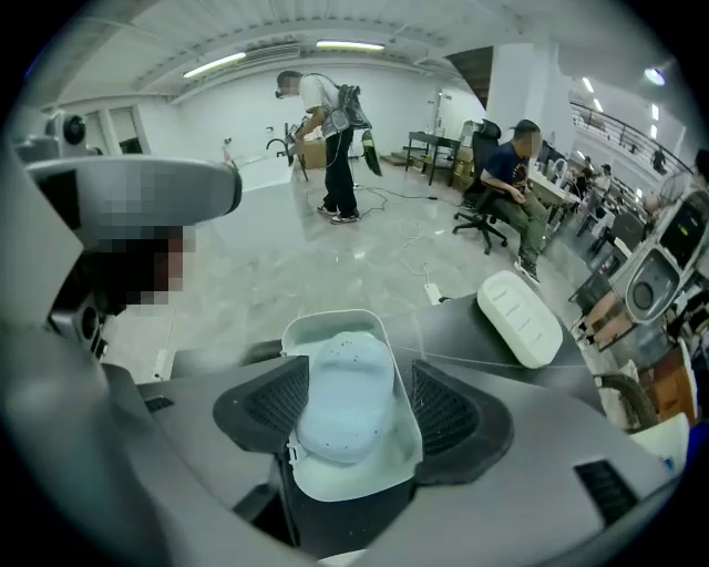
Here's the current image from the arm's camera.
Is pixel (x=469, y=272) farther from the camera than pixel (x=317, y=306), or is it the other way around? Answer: Pixel (x=469, y=272).
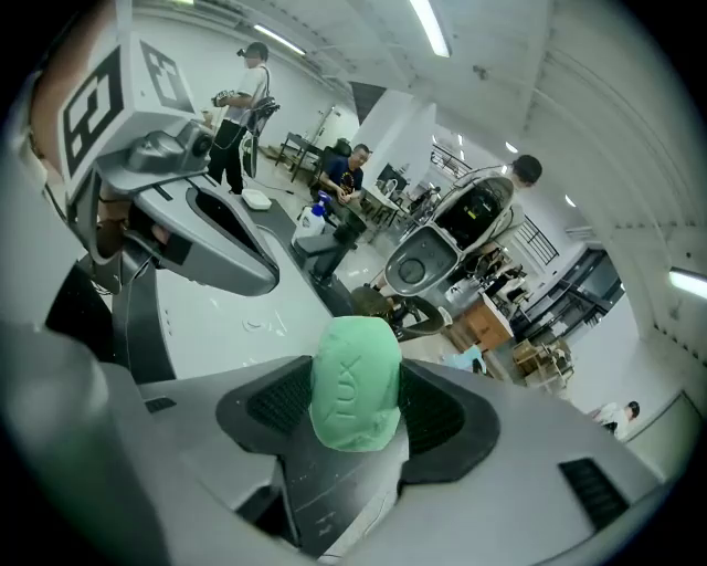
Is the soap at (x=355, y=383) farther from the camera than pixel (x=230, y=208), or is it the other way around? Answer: Pixel (x=230, y=208).
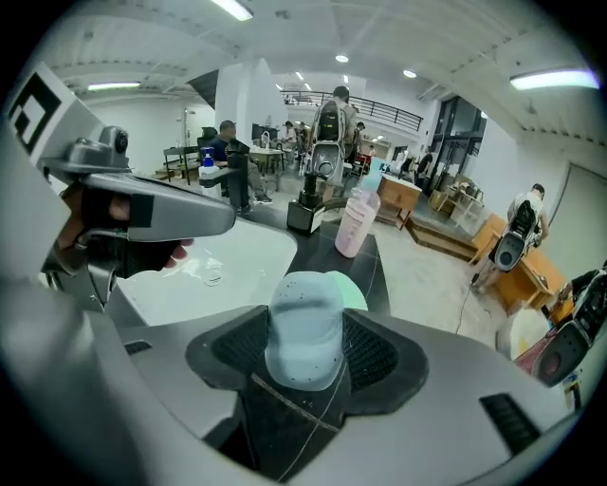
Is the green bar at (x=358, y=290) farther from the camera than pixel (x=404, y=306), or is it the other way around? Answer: Pixel (x=404, y=306).
